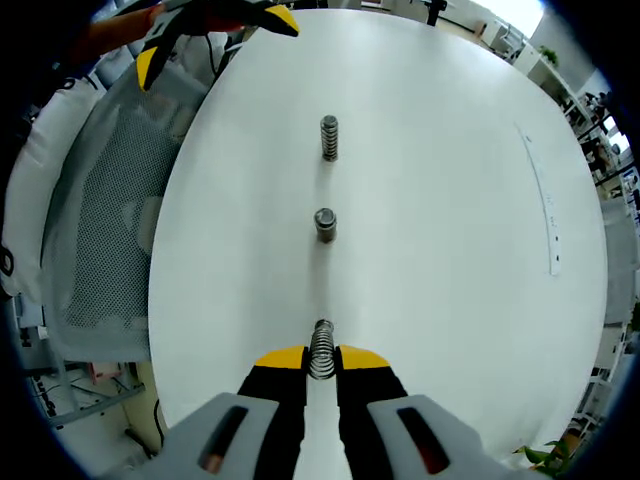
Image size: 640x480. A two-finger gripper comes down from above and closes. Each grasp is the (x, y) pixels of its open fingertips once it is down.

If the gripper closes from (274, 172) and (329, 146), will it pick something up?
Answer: No

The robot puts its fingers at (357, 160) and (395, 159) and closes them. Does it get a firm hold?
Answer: No

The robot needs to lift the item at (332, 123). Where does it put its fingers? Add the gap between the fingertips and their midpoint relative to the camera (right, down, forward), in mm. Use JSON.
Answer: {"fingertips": [[310, 141], [348, 141]], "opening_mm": 36, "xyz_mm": [6, -101, 182]}

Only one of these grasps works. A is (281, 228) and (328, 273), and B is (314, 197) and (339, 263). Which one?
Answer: B

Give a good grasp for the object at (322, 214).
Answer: [[302, 231], [348, 228]]

